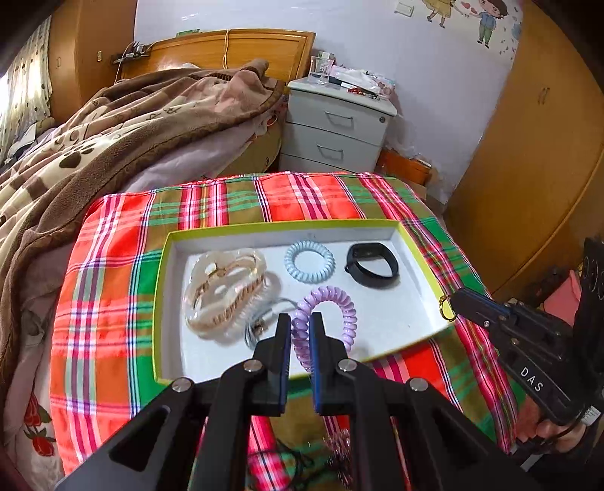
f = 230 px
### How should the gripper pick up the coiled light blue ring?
Pinch it gently by one side of the loop and lift straight up so it doesn't stretch.

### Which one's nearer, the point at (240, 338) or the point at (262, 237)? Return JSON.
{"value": "point at (240, 338)"}

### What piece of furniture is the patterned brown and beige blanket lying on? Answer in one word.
Bed

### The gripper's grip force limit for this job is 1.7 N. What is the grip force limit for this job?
1.7 N

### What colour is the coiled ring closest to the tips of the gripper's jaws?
Light purple

